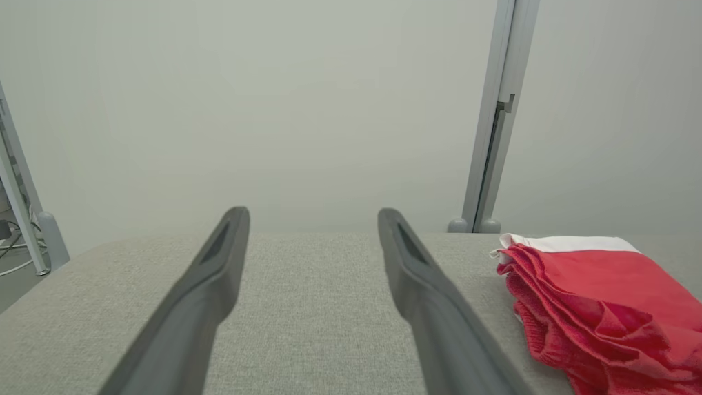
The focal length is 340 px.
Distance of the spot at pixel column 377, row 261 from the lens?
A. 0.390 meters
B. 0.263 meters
A.
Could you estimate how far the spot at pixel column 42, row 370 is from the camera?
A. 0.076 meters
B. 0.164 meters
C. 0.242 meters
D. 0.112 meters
C.
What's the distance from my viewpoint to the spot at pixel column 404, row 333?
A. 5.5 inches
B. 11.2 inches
B.
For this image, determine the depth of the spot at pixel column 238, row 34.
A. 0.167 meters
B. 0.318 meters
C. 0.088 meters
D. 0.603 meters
D.
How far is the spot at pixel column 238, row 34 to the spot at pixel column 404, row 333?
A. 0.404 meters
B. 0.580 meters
B.
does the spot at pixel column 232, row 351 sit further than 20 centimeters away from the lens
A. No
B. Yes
B.
